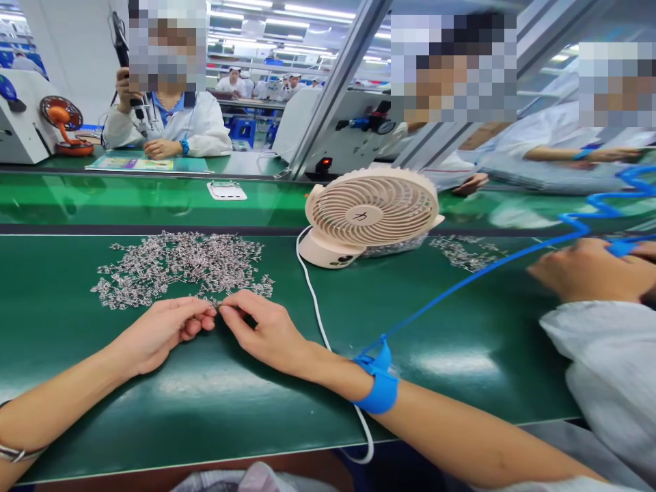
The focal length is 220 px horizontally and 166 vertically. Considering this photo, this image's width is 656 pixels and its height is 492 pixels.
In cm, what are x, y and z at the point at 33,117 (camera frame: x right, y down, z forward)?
(-72.0, -47.9, 30.6)

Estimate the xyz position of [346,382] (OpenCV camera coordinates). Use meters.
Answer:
(0.015, 0.158, 0.223)

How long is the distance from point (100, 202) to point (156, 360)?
3.109 ft

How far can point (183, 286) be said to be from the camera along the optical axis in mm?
256

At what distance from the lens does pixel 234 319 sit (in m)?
0.21

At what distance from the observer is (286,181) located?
2.447ft

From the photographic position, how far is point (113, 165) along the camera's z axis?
475 mm

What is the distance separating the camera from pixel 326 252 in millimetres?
393

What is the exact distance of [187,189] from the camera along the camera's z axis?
3.332ft

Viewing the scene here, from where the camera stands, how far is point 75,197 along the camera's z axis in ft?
1.66

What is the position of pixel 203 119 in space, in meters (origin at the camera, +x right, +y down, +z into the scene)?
(-0.423, -0.649, 0.739)

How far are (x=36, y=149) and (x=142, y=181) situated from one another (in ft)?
1.18

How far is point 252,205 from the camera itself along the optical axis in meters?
1.11

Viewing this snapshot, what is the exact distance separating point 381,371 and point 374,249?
0.889ft

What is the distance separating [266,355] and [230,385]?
6.2 centimetres

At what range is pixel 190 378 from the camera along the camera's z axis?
182mm
